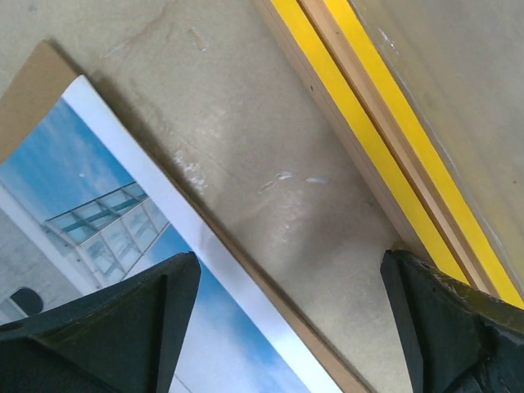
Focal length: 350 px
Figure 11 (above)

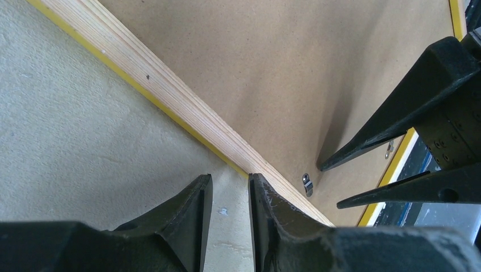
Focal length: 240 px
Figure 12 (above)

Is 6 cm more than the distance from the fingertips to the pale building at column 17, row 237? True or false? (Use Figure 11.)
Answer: False
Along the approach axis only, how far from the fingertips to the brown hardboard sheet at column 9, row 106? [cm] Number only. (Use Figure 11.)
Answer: 5.4
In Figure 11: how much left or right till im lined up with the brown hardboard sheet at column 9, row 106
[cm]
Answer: left: 12.7
